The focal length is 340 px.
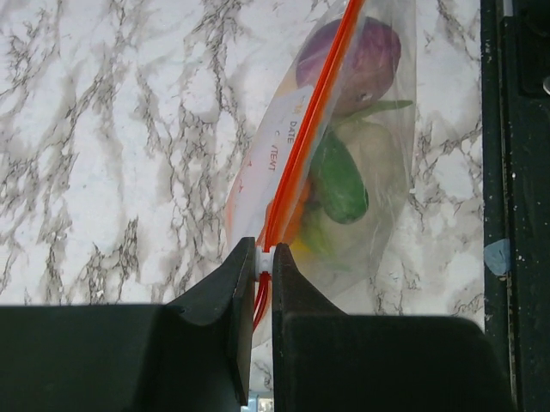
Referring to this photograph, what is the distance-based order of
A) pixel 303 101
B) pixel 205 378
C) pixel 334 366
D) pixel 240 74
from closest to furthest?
pixel 334 366
pixel 205 378
pixel 303 101
pixel 240 74

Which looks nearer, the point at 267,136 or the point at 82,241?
the point at 267,136

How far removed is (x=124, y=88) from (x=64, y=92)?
3.33 inches

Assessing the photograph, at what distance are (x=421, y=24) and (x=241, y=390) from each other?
475mm

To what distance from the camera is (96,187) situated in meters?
0.400

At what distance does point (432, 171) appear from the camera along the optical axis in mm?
365

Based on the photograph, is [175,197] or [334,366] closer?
[334,366]

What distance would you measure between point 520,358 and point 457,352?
37.4 cm

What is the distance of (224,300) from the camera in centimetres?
8.2

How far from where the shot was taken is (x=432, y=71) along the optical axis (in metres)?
0.395

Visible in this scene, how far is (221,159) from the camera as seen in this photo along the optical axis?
15.47 inches

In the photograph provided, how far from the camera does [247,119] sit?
1.323 feet

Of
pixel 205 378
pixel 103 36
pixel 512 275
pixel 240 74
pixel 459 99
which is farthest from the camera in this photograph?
pixel 103 36

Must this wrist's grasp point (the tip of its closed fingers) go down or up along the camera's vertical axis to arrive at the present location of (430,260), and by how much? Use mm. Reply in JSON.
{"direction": "down", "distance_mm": 33}

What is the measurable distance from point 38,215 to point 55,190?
35 mm

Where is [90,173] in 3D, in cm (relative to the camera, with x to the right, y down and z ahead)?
(-22.6, -4.4, 40.5)

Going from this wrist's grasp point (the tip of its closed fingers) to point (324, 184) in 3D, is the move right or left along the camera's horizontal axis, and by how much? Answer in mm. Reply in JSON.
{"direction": "right", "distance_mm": 34}

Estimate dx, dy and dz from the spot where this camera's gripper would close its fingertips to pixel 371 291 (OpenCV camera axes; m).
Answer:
(0.102, 0.063, 0.190)

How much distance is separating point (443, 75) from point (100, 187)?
1.405 feet

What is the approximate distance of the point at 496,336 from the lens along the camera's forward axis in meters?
0.323

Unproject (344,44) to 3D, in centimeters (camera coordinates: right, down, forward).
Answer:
(3.2, -7.9, 16.0)

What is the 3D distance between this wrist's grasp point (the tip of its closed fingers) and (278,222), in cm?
1.5

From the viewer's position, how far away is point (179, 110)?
416mm

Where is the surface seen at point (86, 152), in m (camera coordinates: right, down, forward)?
(-0.237, -0.072, 0.414)

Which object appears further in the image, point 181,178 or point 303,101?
point 181,178

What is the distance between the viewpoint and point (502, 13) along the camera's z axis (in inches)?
16.15

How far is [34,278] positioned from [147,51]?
0.314m
